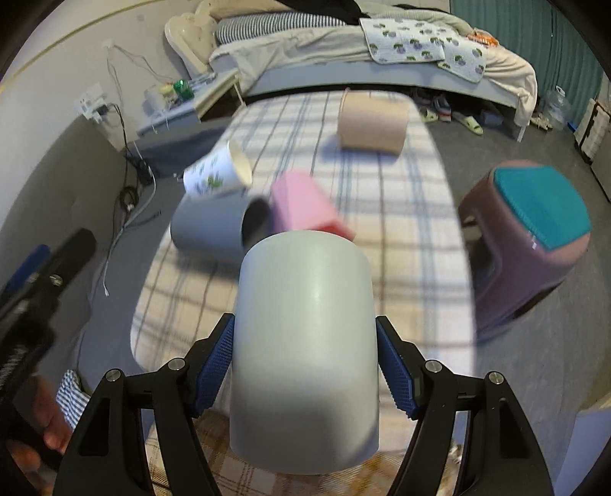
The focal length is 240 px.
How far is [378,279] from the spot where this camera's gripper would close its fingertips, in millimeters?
111

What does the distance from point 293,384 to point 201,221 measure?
0.593 feet

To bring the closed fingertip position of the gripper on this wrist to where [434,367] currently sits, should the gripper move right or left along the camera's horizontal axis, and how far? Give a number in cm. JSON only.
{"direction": "right", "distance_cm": 4.6}

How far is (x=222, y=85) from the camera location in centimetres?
84.9

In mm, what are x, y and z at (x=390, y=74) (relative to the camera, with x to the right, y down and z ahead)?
(441, -941, 881)

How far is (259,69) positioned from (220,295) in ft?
4.258

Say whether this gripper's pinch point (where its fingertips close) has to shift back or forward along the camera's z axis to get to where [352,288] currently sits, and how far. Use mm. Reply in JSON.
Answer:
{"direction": "back", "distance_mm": 37}

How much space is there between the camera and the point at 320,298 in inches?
3.33

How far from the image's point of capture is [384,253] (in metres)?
0.226

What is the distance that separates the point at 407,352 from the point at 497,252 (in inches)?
14.84

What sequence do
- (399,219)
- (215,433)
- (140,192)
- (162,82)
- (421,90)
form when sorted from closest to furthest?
(215,433) → (399,219) → (140,192) → (162,82) → (421,90)

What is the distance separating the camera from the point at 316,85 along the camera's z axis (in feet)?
3.419

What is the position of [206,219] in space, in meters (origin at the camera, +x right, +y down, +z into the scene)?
(-0.092, -0.034, 0.204)

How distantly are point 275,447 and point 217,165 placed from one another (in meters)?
0.287

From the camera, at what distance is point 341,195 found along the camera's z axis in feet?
0.897

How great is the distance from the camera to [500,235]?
0.298m

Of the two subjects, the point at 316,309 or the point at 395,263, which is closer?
the point at 316,309

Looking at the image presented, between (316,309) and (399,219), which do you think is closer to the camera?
(316,309)

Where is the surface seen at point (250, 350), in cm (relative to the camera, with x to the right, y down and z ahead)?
(-2.1, 3.5, 8.2)

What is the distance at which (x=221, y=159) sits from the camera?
0.853 feet

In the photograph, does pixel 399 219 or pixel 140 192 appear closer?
pixel 399 219

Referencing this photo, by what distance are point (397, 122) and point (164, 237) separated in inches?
13.91

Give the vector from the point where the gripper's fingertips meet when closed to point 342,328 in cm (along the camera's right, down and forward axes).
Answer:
(1.2, -1.1, -4.8)

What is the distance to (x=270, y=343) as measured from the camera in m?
0.079

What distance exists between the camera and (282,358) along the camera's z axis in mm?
76

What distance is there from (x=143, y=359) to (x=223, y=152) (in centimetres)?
27.4

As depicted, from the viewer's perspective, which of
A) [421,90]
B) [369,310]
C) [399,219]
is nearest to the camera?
[369,310]
